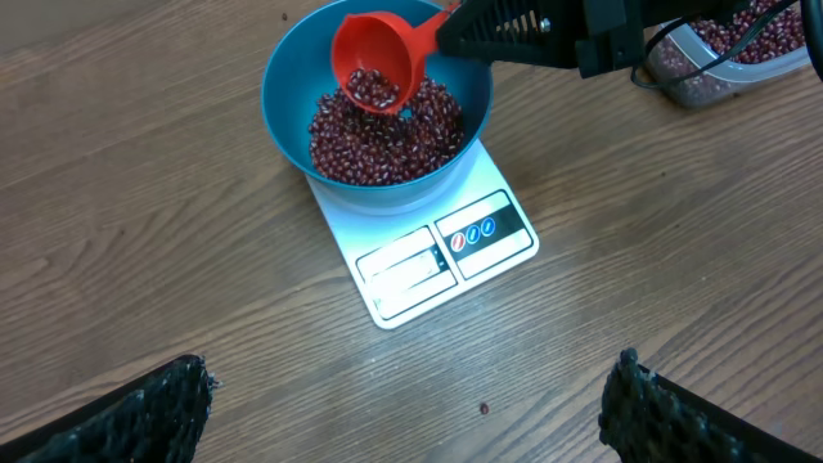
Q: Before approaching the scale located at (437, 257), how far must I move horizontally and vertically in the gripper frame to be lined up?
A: To center the scale located at (437, 257) on the tool axis, the gripper moves 20 mm to the right and 99 mm down.
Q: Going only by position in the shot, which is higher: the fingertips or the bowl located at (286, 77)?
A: In the shot, the bowl located at (286, 77) appears higher than the fingertips.
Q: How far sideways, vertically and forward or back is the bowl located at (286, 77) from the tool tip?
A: Relative to the gripper's fingertips, the bowl located at (286, 77) is positioned 99 mm to the left, 38 mm up and 274 mm forward.
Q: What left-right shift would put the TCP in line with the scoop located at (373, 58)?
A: Compared with the fingertips, the scoop located at (373, 58) sits off to the side by 27 mm to the left.
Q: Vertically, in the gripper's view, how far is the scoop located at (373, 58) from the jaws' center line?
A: On the wrist cam picture, the scoop located at (373, 58) is away from where the fingers aim, vertically, by 54 mm up.
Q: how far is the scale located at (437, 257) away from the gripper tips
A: Distance from the fingertips to the scale located at (437, 257): 252 mm.
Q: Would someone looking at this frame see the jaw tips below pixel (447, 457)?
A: No.
